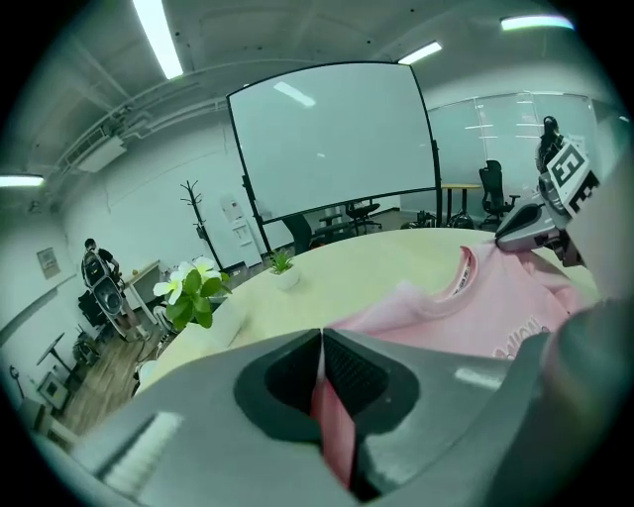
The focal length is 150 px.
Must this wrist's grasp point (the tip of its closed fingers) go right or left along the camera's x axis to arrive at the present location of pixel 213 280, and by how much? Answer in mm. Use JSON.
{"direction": "left", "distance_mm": 154}

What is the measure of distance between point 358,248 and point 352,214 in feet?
8.27

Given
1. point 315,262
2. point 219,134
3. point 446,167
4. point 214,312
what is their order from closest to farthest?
point 214,312
point 315,262
point 219,134
point 446,167

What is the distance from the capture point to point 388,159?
74.8cm

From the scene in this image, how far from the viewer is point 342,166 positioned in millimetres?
775

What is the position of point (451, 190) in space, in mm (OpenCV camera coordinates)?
(2278, -1134, 1955)

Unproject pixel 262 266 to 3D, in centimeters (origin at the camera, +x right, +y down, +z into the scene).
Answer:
(-95.2, 17.9, 241.0)

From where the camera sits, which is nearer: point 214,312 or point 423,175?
point 214,312

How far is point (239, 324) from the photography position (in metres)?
0.24

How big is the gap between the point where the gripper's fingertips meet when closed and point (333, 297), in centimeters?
16.2

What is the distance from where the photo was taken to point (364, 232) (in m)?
2.74

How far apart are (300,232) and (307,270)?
87.7 centimetres

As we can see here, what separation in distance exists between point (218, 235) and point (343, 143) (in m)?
2.45

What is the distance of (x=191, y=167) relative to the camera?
6.016 feet

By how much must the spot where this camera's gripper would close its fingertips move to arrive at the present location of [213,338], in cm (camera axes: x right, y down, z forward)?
(-16.7, 7.1, 7.2)

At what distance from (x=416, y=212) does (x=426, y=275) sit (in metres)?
4.06

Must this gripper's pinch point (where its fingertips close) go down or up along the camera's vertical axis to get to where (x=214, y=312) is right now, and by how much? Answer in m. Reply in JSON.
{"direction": "down", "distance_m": 0.029}

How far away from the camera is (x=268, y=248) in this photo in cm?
98.2

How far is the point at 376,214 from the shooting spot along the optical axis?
3.79 metres

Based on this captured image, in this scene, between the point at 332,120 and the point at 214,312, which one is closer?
the point at 214,312

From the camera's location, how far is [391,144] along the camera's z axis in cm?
70.6

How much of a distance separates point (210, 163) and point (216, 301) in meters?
2.91

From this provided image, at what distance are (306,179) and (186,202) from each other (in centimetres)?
243.8

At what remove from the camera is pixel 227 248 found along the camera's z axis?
239.5cm

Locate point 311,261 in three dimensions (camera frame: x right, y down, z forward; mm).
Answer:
(-21, 17, 432)

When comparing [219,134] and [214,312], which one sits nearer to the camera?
[214,312]

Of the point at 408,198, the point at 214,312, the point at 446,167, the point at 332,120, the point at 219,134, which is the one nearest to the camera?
the point at 214,312
